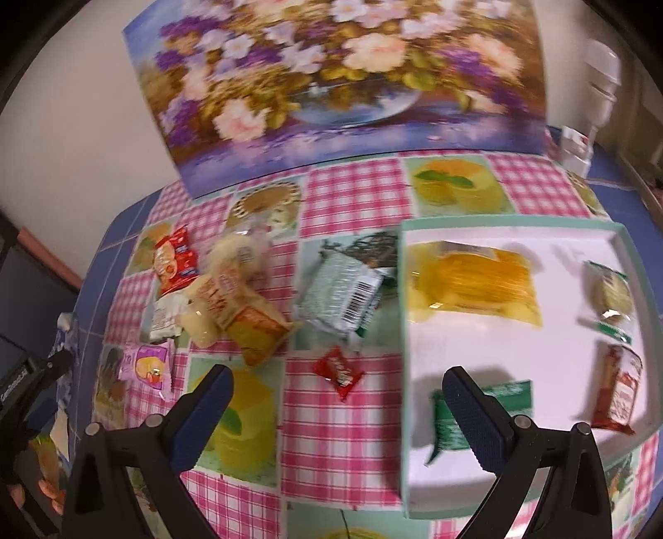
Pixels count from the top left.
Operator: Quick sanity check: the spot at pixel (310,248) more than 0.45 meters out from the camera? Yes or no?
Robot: no
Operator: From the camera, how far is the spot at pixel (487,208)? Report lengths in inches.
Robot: The depth is 9.0 inches.
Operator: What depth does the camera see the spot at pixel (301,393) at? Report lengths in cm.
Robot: Depth: 19.7 centimeters.
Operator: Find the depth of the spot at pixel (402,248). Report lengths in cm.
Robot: The spot at pixel (402,248) sits about 20.0 centimeters away.
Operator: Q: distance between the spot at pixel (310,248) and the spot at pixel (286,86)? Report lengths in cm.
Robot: approx 22.4 centimeters
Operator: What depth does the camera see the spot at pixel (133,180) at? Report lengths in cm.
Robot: Estimated at 45.5 centimeters.
